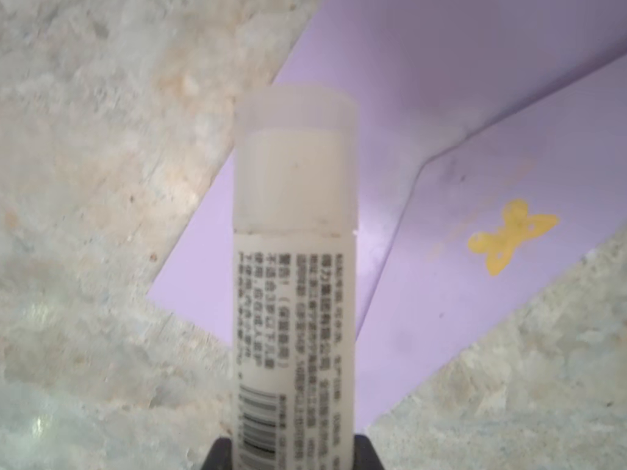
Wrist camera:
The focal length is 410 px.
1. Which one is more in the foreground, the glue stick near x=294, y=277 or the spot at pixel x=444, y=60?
glue stick near x=294, y=277
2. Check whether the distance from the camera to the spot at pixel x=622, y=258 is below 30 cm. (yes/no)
Yes.
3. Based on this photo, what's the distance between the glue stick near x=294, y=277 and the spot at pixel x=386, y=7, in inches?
3.3
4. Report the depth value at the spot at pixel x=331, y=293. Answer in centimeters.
7.5
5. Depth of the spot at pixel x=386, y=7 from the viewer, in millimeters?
116
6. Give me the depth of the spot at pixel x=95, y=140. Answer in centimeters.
14.8
